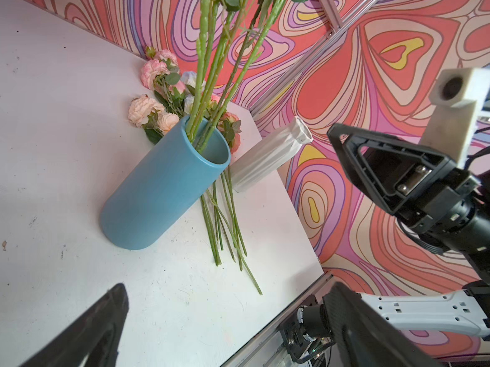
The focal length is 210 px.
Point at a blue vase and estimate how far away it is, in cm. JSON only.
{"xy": [171, 177], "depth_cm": 22.7}
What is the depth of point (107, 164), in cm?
37.2
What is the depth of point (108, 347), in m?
0.081
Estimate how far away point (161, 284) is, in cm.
33.7
